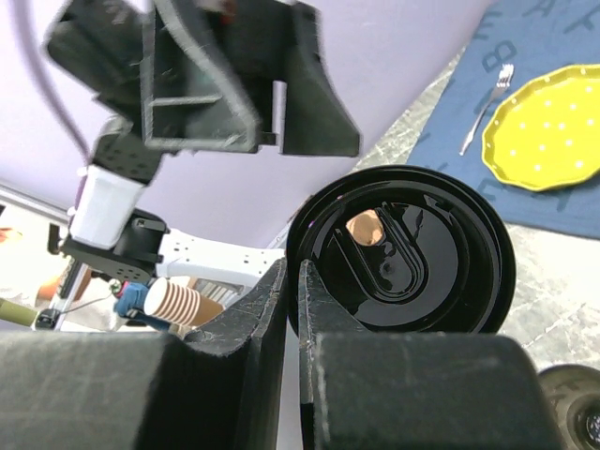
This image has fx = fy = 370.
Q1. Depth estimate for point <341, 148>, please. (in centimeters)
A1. 20.9 centimeters

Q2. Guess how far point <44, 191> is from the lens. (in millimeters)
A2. 761 millimeters

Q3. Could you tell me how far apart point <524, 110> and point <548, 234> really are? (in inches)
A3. 8.2 inches

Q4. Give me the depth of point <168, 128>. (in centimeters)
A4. 20.3 centimeters

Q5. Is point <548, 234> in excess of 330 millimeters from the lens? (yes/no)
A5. yes

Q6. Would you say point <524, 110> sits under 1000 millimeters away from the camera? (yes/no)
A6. yes

